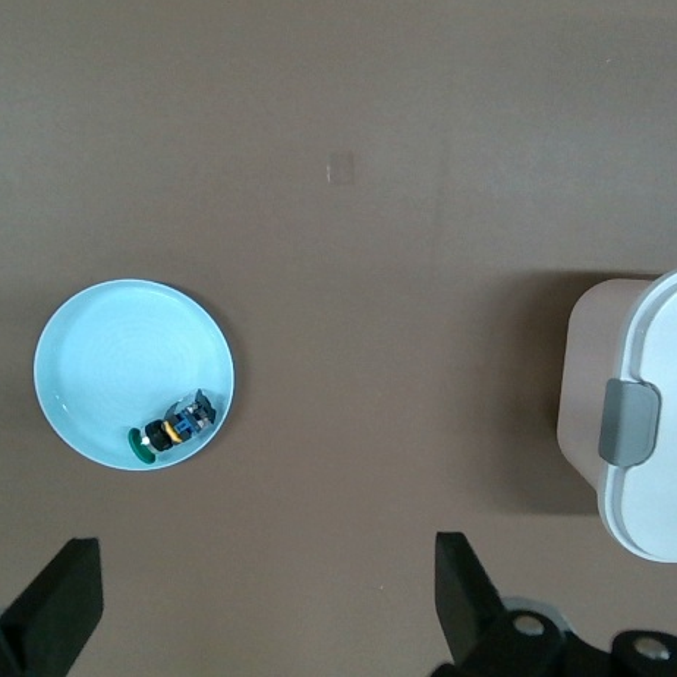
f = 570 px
The z-distance from the camera to the blue plate @ (129, 348) is 0.539 m.
Aiming the tool tip at the blue plate @ (129, 348) without moving forward requires 0.160 m to the left and 0.014 m up.
